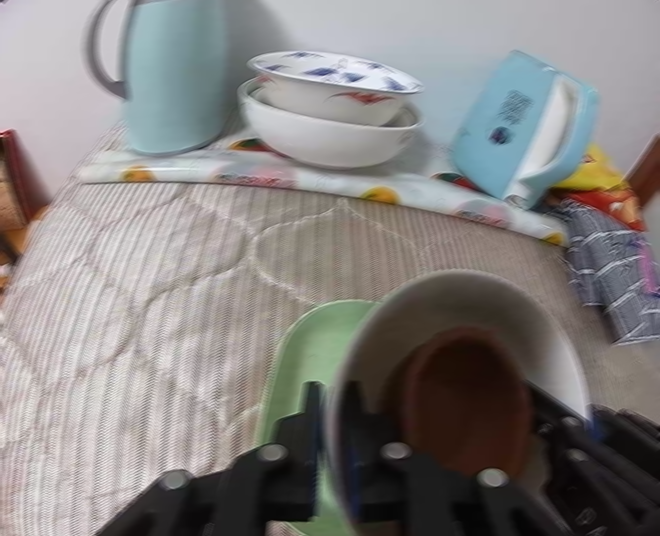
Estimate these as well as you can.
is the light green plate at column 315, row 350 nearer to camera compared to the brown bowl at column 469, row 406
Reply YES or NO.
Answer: NO.
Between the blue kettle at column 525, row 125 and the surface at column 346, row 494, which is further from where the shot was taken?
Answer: The blue kettle at column 525, row 125 lies farther out.
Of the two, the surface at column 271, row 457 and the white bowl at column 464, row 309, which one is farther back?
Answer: The white bowl at column 464, row 309 is farther.
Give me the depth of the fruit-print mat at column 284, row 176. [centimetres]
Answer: Estimated at 28.5 centimeters.
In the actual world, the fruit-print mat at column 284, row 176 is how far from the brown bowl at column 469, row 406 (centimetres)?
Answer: roughly 24.6 centimeters
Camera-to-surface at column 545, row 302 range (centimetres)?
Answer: It's 28.7 centimeters away.
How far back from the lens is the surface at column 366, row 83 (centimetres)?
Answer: 35.2 centimeters.
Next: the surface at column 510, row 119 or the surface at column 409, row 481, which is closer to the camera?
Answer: The closer one is the surface at column 409, row 481.
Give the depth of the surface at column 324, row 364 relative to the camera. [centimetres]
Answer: Around 17.2 centimeters.
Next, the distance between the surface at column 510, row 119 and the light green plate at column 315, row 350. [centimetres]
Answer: It's about 33.6 centimeters.
